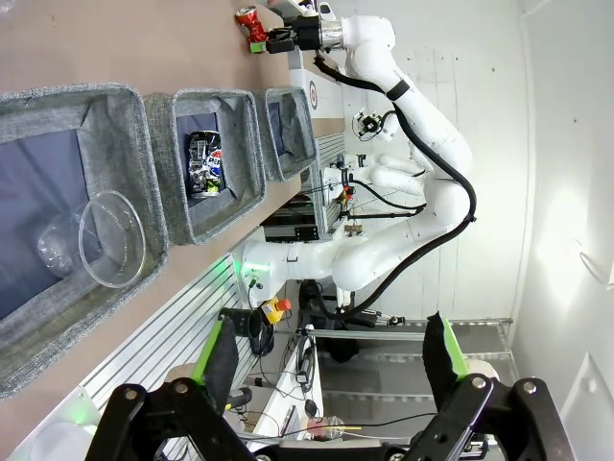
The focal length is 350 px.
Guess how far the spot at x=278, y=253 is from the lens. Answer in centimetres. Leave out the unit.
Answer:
103.2
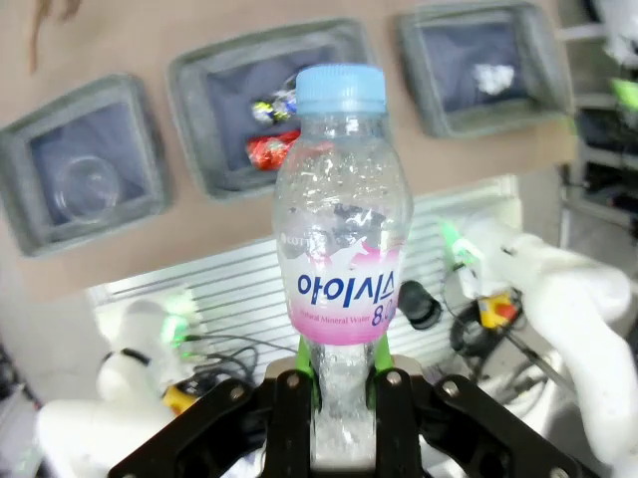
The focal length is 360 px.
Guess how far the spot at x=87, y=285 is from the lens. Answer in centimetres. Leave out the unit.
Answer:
55.7
